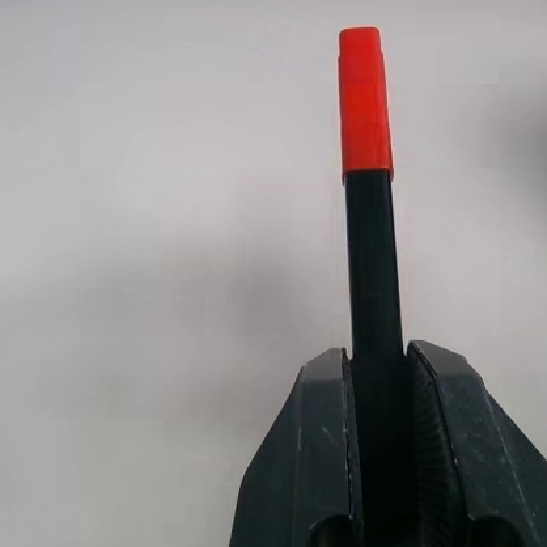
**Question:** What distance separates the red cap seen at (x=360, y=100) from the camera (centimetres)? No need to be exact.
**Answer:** 11 cm

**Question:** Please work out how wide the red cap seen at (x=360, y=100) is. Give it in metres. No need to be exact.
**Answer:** 0.01 m

